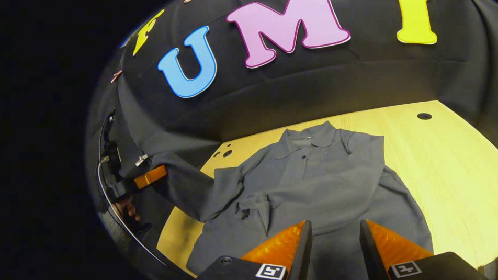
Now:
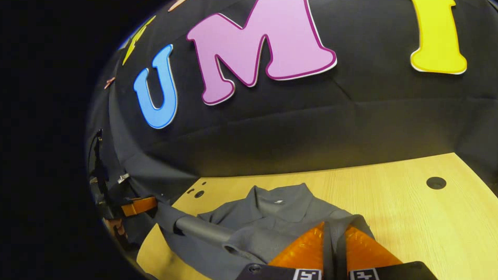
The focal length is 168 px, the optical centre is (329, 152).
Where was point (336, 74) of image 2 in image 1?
[349, 44]
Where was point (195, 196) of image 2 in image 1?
[223, 156]
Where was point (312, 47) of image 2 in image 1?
[334, 28]
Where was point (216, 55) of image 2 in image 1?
[259, 32]
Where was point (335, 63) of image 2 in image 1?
[350, 37]
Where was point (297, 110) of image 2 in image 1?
[323, 68]
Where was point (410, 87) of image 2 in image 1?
[399, 52]
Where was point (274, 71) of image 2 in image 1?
[308, 43]
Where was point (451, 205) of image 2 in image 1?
[436, 127]
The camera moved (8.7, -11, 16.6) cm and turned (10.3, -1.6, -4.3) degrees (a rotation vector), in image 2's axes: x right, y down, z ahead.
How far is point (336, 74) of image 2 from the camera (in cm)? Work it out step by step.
Same point in image 1: (349, 44)
Lens distortion: too large to triangulate
Depth by eye: about 31.4 cm
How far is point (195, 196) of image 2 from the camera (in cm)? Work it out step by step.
Same point in image 1: (223, 156)
Lens distortion: too large to triangulate
Depth by eye: about 51.2 cm
